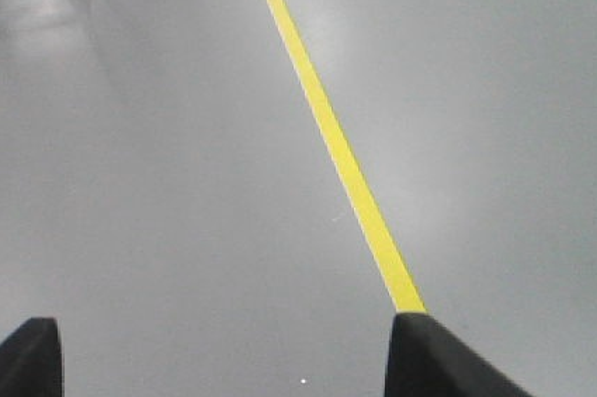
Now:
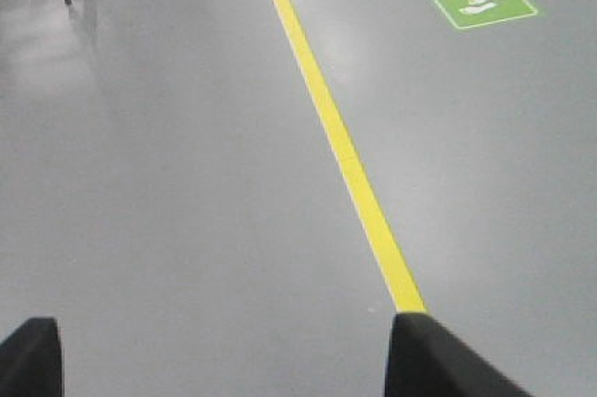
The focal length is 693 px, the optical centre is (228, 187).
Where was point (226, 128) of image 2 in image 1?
[211, 79]
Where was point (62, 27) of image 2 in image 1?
out of view
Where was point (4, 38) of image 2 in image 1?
[5, 8]
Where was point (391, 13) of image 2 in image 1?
out of view
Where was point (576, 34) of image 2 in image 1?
out of view
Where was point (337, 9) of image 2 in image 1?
out of view
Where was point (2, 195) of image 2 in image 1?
[7, 139]
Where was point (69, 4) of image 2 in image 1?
out of view
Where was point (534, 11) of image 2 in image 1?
out of view
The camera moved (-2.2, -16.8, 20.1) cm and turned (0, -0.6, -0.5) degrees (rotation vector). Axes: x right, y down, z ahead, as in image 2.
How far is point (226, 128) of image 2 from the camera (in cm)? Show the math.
Match in image 1: (211, 79)
Lens distortion: small
Without the rotation = (211, 79) rotated by (0, 0.6, 0.5) degrees = (219, 79)
Disparity in y = 79 − 128 = -49 px
Pixels from centre = 79 − 187 = -108 px
Depth = (focal length × move down − pixels from centre × move ahead) ÷ disparity = (693 × (-16.8) − (-108) × 20.1) ÷ (-49) = (-11642.4 − (-2170.8)) ÷ (-49) = -9471.6 ÷ (-49) = 193.3 cm
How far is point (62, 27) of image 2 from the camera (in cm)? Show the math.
Match in image 1: out of view, so can't triangulate
Estimated depth ≈ 258.8 cm
